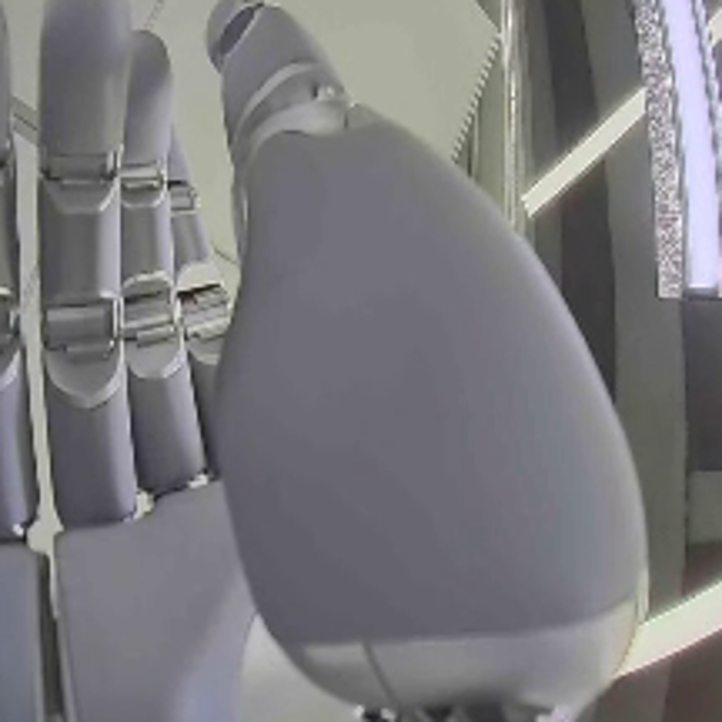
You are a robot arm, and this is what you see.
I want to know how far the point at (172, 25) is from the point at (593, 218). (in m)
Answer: 2.247 metres
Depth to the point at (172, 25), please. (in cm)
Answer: 80.0 centimetres
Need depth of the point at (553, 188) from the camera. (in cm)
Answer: 175.8 centimetres
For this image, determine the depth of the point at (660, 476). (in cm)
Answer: 186.1 centimetres
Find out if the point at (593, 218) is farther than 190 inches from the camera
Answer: no
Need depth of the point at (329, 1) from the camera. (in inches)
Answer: 39.5 inches
